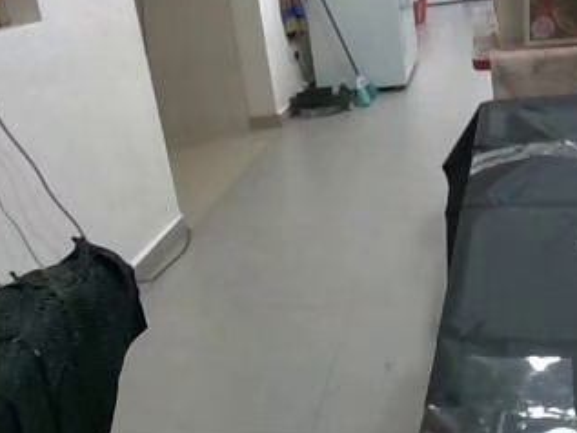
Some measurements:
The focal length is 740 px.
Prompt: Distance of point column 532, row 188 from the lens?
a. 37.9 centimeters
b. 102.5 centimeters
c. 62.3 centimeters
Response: c. 62.3 centimeters

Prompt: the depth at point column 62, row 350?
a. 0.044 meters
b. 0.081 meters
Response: b. 0.081 meters

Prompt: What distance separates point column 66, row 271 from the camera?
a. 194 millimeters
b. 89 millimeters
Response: b. 89 millimeters

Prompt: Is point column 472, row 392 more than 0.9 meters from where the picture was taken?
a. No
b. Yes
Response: a. No

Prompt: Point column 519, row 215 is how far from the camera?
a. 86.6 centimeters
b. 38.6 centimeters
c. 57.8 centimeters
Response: c. 57.8 centimeters

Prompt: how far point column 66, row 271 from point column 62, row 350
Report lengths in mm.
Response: 11 millimeters

